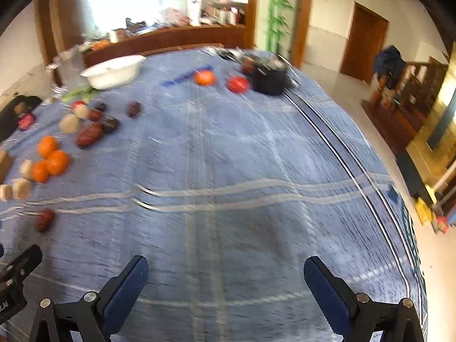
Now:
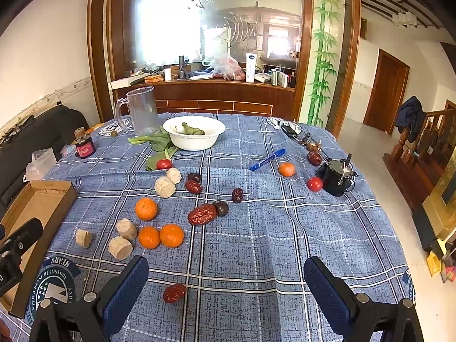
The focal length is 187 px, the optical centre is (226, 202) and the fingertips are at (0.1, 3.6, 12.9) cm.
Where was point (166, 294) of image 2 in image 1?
[35, 222]
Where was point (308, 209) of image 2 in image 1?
[220, 106]
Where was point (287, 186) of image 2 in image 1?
[200, 92]
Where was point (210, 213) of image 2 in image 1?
[94, 131]
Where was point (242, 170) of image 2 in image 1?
[148, 87]
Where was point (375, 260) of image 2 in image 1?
[332, 163]
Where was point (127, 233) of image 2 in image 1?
[26, 173]
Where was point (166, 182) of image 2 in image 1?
[70, 118]
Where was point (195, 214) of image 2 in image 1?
[81, 136]
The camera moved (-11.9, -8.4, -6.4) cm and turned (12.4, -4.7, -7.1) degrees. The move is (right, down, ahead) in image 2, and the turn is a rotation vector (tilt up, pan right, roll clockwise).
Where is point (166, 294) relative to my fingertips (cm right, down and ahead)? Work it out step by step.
Same point in image 1: (35, 222)
Lens distortion: too large to triangulate
Depth by eye ≈ 18.9 cm
Right of the camera ≈ -6.8 cm
Down from the camera ≈ 10.6 cm
Offset = (right, down, depth) - fingertips = (-6.8, 10.6, 18.9) - (0.1, 3.6, 12.9) = (-6.9, 7.0, 6.0) cm
Between the fingers? no
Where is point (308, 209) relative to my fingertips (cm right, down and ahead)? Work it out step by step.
Same point in image 1: (220, 106)
Lens distortion: too large to triangulate
Depth by eye ≈ 29.6 cm
Right of the camera ≈ 14.1 cm
Down from the camera ≈ 1.3 cm
Offset = (right, down, depth) - fingertips = (14.1, 1.3, 29.6) - (0.1, 3.6, 12.9) = (14.0, -2.3, 16.7) cm
Between the fingers? no
